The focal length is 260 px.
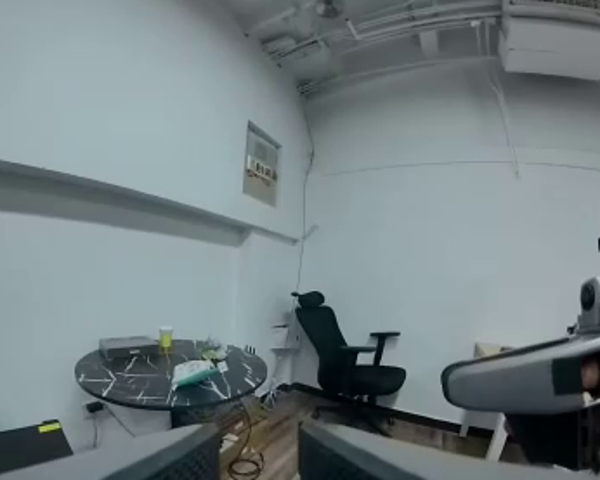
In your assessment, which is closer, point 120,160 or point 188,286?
point 120,160

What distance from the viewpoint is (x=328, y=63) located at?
7.751ft

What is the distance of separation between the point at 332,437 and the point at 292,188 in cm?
237.3

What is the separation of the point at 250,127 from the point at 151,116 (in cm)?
87.1

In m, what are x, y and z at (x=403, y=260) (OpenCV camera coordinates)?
(0.841, 0.149, 2.122)

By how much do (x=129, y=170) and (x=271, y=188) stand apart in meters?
1.23

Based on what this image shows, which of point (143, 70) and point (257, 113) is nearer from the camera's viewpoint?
point (143, 70)

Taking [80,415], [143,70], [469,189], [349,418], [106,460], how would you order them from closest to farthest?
[106,460]
[80,415]
[143,70]
[349,418]
[469,189]

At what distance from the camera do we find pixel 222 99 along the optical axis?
64.01 inches

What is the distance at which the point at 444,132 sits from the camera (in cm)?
212.2

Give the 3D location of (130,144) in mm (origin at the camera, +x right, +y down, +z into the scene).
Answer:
(-746, -474, 1053)

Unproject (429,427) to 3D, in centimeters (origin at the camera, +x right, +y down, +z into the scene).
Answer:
(112.7, 145.1, 173.1)

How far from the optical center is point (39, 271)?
0.75m

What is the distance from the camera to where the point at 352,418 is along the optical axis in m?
1.75

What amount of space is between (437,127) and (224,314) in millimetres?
2308

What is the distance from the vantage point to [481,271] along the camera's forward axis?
1.84 m

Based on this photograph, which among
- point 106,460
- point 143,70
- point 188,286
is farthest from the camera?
point 188,286

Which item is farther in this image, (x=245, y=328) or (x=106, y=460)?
(x=245, y=328)

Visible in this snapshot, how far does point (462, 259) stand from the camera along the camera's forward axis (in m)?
1.92

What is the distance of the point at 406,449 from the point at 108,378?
38.07 inches

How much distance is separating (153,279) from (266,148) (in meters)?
1.38

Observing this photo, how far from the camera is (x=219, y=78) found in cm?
160.2

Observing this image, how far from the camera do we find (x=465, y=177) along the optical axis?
2.01 metres
